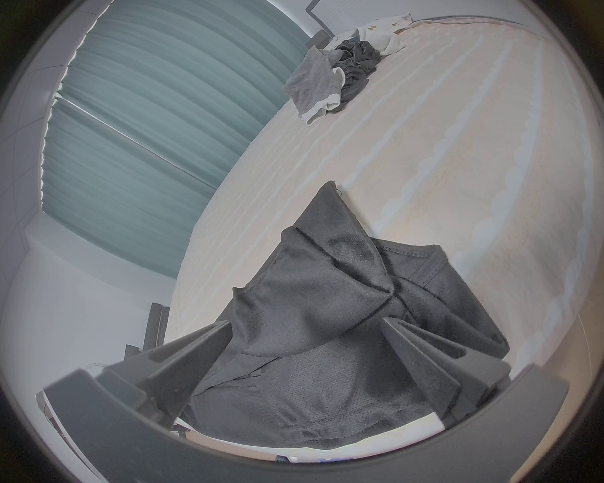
Prompt: How much distance lies between pixel (x=401, y=221) and pixel (x=265, y=368), point to point? I need it in millimetres. Return JSON.
Response: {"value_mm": 190}

Prompt: How far does pixel (x=170, y=310) lie from the point of view of this shot? I need it in millimetres. Return JSON.
Response: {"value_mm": 761}

Prompt: Please tell me the depth of pixel (x=444, y=235) as seen from the camera. I need it in millimetres. Return JSON.
Response: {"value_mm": 95}

Prompt: At what distance from the camera does pixel (x=202, y=242) appear? I need it in millimetres. Return JSON.
Response: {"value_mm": 686}

